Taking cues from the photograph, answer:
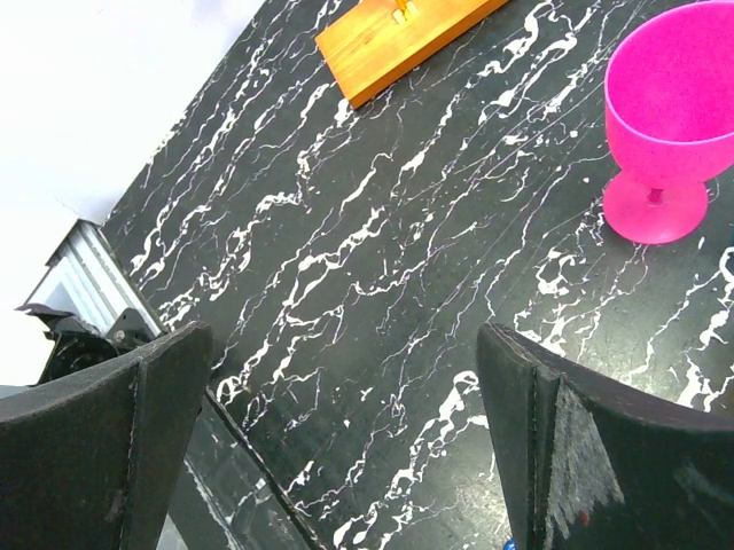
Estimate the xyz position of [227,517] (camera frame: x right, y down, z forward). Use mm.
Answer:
(-147, 249, 468)

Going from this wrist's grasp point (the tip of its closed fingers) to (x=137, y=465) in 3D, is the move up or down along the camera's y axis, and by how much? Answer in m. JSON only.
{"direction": "down", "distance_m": 0.024}

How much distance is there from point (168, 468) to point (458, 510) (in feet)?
1.07

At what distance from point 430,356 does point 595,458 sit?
347 mm

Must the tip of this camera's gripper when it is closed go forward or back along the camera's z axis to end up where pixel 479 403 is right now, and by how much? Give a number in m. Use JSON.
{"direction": "forward", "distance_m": 0.242}

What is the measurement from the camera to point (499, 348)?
0.412 feet

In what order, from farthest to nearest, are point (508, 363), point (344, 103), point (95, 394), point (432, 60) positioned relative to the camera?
1. point (344, 103)
2. point (432, 60)
3. point (508, 363)
4. point (95, 394)

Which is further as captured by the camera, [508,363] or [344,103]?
[344,103]

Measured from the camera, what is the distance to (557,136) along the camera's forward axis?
1.383ft

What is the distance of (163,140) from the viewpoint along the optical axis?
68.3 centimetres

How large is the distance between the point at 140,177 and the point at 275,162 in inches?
10.14

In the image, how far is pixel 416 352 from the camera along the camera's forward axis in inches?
16.83

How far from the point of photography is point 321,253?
1.647ft

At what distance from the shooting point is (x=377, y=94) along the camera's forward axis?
20.67 inches

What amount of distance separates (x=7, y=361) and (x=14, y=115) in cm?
35.1

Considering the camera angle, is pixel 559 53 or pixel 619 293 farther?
pixel 559 53

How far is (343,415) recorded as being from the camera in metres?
0.44

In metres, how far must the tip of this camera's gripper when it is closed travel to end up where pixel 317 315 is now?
0.34

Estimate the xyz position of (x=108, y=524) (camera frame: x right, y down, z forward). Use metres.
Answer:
(-0.050, 0.047, 0.086)

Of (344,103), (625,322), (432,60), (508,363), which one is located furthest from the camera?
(344,103)

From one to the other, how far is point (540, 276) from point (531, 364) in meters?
0.32

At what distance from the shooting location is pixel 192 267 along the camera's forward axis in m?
0.58

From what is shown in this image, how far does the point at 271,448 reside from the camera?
467 mm

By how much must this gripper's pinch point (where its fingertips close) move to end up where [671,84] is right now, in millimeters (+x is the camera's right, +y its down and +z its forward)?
(196, -138, 127)

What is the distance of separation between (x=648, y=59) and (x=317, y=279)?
13.66 inches

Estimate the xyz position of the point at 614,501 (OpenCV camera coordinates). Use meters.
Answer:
(0.039, 0.035, 0.071)

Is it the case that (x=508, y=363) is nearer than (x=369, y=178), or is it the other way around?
(x=508, y=363)
